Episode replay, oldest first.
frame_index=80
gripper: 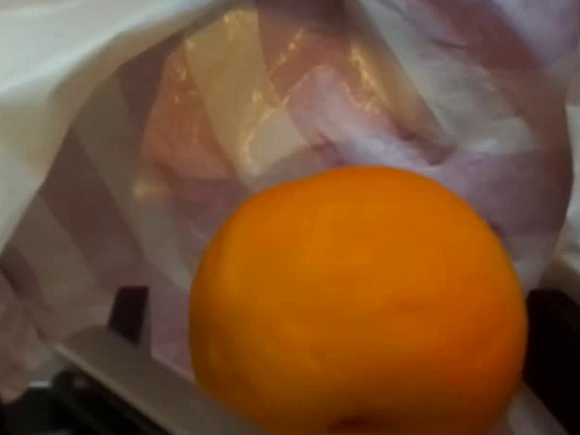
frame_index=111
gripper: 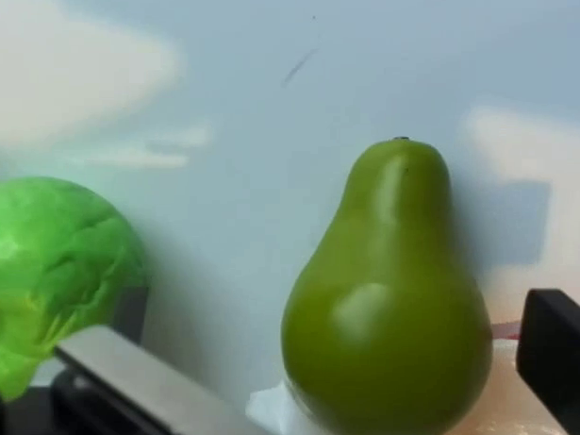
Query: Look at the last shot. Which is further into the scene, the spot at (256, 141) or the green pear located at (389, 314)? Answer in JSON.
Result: {"value": "spot at (256, 141)"}
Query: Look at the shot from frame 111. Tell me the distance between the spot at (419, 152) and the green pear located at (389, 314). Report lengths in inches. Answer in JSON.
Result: {"value_in": 2.0}
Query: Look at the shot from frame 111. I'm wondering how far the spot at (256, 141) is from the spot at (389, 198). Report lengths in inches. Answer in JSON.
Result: {"value_in": 2.3}
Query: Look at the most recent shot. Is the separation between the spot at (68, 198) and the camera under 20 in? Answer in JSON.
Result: {"value": true}
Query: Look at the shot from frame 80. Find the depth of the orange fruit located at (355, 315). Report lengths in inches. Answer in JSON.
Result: {"value_in": 5.0}
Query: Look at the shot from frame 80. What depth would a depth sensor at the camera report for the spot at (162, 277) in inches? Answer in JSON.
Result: {"value_in": 8.0}
